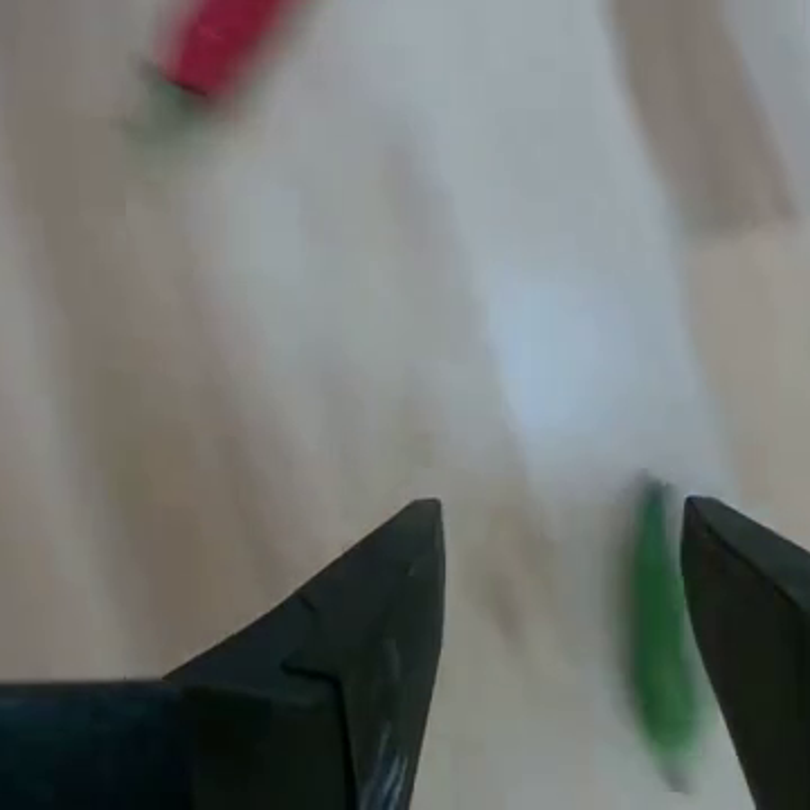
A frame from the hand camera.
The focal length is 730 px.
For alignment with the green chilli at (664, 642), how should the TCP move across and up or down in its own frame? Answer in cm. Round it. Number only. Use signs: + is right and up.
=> [2, -4]
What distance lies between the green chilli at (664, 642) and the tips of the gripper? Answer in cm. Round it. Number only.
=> 6
